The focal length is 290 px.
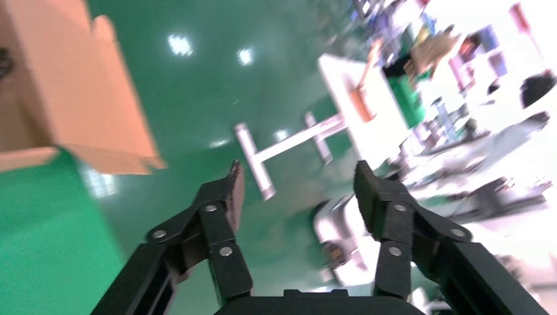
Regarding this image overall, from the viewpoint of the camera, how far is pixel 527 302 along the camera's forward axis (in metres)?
0.07
